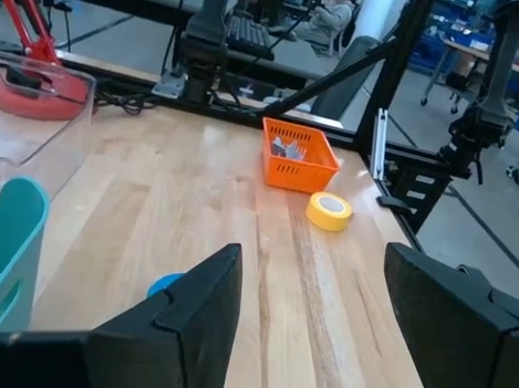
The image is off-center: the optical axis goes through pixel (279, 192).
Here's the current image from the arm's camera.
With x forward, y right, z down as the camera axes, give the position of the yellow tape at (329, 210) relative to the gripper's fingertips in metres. (0.374, 0.057, 0.006)
